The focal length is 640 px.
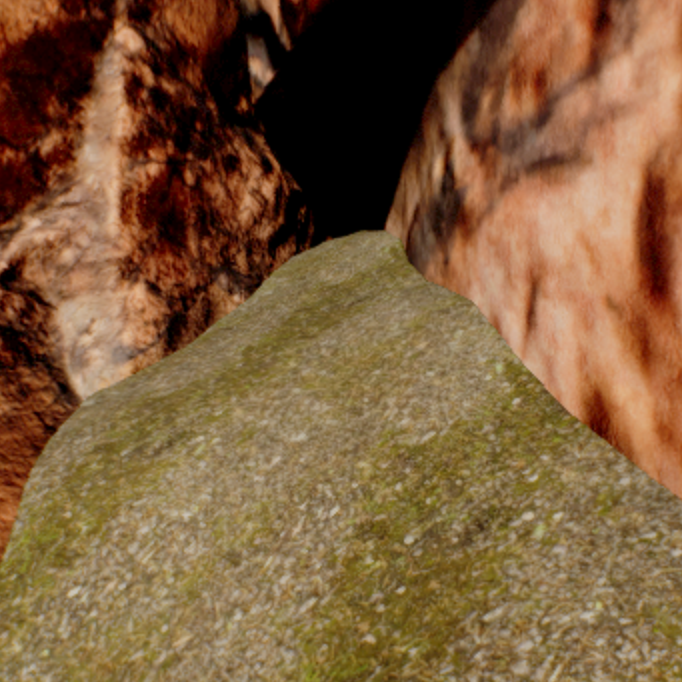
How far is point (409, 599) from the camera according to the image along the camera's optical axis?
3.85m

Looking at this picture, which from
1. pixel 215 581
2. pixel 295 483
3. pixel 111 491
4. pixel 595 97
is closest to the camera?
pixel 595 97

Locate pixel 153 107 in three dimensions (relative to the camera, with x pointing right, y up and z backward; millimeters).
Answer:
(-2084, 2611, -7429)

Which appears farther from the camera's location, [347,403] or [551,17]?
[347,403]

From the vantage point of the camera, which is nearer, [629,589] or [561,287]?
[629,589]

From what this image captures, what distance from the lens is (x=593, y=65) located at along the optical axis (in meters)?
4.30

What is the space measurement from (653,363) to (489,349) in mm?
2000

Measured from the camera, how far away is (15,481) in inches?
239

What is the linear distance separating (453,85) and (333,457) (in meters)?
4.24

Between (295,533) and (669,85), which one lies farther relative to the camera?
(295,533)

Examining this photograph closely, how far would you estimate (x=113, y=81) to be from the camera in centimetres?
702

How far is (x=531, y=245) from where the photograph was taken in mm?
5222

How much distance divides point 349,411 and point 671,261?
2917 millimetres

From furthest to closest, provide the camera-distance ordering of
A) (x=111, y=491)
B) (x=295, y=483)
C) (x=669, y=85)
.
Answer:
(x=111, y=491) → (x=295, y=483) → (x=669, y=85)

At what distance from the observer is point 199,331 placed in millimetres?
8589

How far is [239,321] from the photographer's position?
8.67m

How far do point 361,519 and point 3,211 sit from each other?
5.10 metres

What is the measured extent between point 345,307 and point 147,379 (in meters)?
2.46

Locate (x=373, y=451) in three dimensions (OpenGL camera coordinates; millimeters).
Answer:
(269, -890, -5094)

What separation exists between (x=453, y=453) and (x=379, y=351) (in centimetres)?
168

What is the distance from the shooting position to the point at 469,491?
4444mm

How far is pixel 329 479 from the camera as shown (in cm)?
499

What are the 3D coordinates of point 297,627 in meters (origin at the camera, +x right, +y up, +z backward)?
(-0.27, -1.83, -4.05)
